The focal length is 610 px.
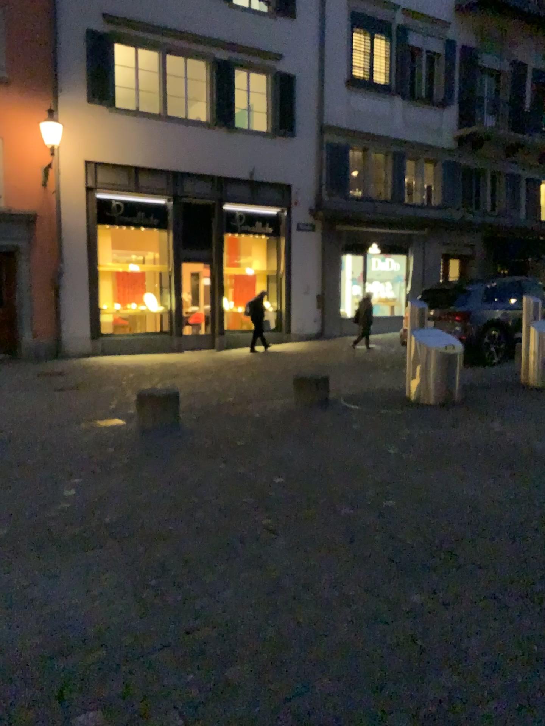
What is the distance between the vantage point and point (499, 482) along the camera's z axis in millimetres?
4312

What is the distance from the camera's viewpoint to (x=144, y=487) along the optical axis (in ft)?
14.9

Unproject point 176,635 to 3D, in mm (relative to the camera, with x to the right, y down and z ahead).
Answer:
(-382, 1125, 2438)

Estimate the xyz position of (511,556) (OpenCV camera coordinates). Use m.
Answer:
(1.23, 1.03, 3.12)

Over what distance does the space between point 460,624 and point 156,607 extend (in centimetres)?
129

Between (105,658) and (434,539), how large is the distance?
6.16 feet

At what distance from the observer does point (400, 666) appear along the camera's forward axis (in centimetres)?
219

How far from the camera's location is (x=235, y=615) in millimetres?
2578

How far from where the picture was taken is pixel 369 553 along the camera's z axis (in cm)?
321

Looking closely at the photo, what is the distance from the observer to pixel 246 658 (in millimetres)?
2266

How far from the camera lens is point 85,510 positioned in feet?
13.2

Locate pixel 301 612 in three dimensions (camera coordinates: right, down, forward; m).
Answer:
(0.13, 1.10, 2.59)

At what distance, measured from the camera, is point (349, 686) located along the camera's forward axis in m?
2.08

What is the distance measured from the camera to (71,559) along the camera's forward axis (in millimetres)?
3234

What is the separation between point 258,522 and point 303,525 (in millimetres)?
287
